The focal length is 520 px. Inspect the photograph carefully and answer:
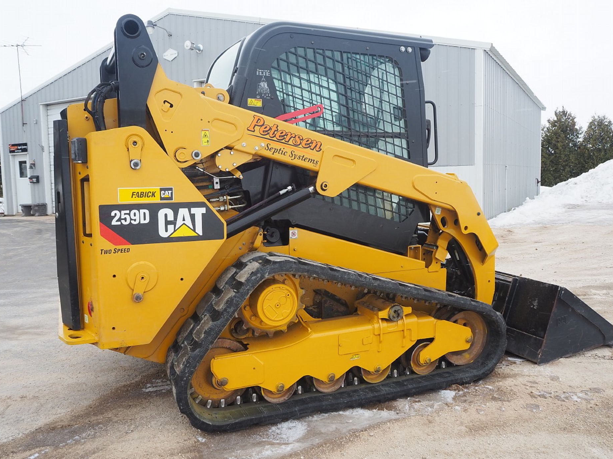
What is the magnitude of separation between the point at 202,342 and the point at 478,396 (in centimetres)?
206

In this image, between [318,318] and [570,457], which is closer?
[570,457]

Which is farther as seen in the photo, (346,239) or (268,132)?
(346,239)

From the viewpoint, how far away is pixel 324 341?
3550 millimetres

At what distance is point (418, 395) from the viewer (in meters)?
3.85

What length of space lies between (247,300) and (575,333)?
116 inches

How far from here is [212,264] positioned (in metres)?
3.59

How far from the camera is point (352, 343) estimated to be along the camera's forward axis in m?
3.63

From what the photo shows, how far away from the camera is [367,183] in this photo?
147 inches

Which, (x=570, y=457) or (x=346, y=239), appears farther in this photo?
(x=346, y=239)

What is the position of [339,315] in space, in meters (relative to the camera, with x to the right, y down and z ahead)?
(0.25, 0.66, 3.98)

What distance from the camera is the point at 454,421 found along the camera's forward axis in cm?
342

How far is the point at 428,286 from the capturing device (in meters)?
4.03

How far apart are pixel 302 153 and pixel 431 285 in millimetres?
1604

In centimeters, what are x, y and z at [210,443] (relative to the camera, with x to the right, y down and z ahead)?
(-59, 132, 317)

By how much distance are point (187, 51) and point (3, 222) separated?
8.52m

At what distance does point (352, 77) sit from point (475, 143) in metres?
10.2

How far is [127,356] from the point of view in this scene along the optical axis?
15.6 feet

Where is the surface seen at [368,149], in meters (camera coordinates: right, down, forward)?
(0.48, -0.62, 3.97)

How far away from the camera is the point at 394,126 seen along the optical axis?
13.9 ft

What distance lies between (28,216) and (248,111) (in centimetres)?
1962
